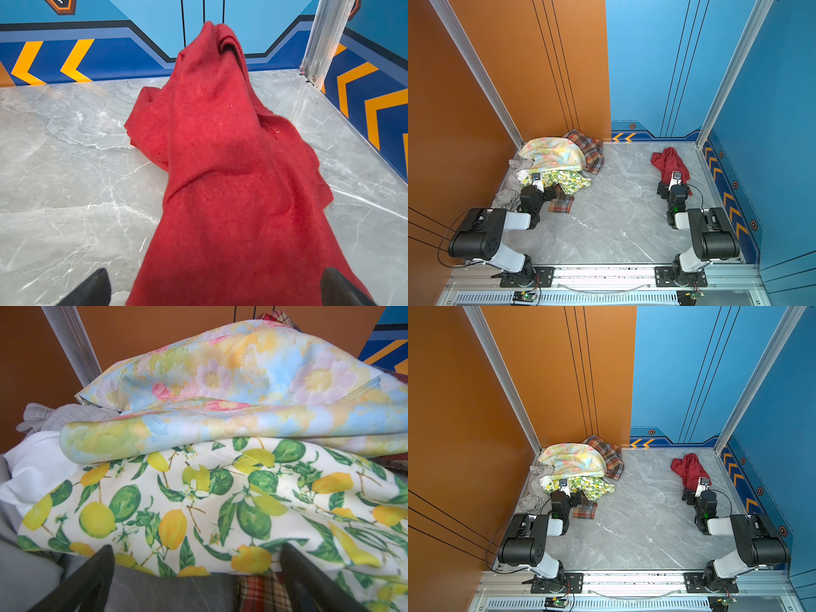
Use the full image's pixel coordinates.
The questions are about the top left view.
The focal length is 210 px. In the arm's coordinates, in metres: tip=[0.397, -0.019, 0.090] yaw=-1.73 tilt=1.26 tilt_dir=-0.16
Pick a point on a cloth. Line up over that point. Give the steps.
Cloth: pixel (234, 203)
Where the gripper would land: (212, 302)
Error right in the image ≈ 0.014 m
Error up in the image ≈ 0.049 m
Image right, in the arm's axes = (cos(yaw), sin(yaw)) = (cos(-1.73), sin(-1.73)) = (-0.159, -0.987)
Image up, in the arm's axes = (-sin(yaw), cos(yaw)) = (0.987, -0.159)
Move = error right × image right + error up × image up = 0.014 × (-0.159, -0.987) + 0.049 × (0.987, -0.159) = (0.046, -0.022) m
Goal = tip + move = (0.397, -0.019) + (0.046, -0.022) = (0.443, -0.041) m
Length of the move = √(0.046² + (-0.022)²) = 0.051 m
Already lined up (within 0.02 m)? 0.051 ≥ 0.02, so no
